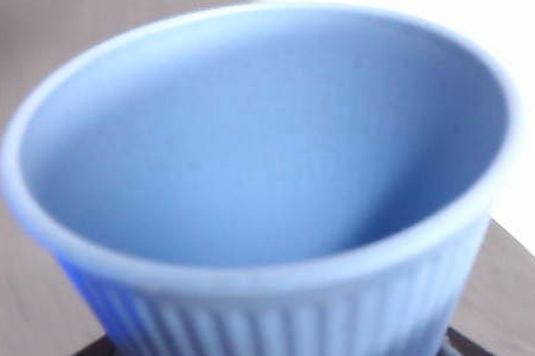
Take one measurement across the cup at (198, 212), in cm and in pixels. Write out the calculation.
Real size: about 7.4 cm
Edges: (4, 138), (452, 309)
Size in pixels = sqrt((452 - 4)^2 + (309 - 138)^2) = 480 px
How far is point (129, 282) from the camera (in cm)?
6.1
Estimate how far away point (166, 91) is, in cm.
11.2
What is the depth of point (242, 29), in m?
0.110
